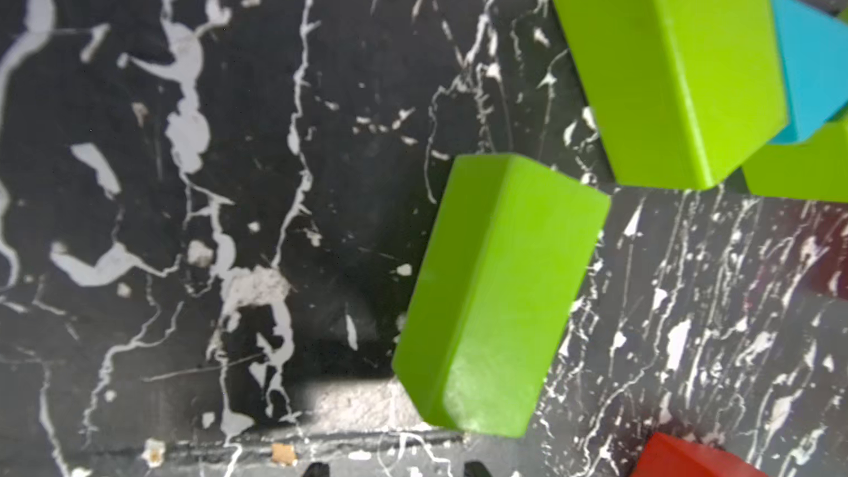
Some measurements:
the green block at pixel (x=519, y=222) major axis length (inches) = 2
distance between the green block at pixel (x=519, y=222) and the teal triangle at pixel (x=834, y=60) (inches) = 4
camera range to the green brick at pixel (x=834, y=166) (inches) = 4
